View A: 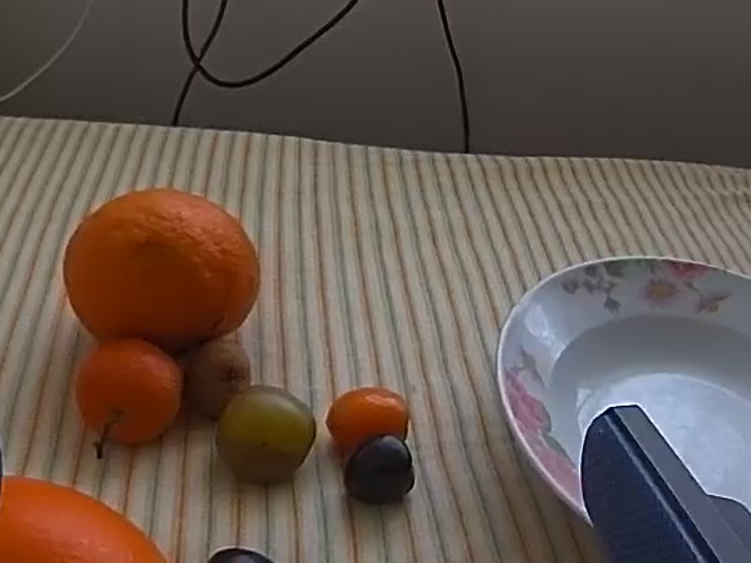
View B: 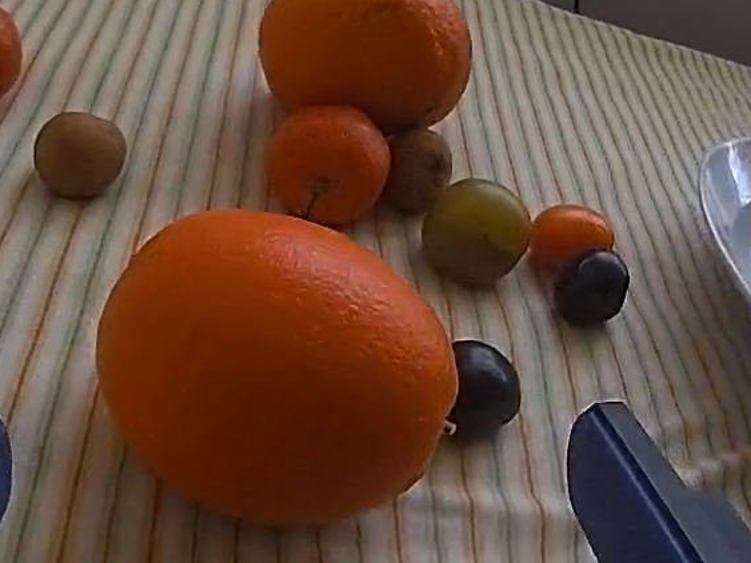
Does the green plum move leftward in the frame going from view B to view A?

yes

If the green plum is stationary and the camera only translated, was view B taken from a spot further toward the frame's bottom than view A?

yes

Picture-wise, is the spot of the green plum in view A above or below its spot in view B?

below

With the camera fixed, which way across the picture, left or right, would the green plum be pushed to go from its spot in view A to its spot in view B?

right

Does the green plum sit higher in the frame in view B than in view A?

yes

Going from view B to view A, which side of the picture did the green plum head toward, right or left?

left

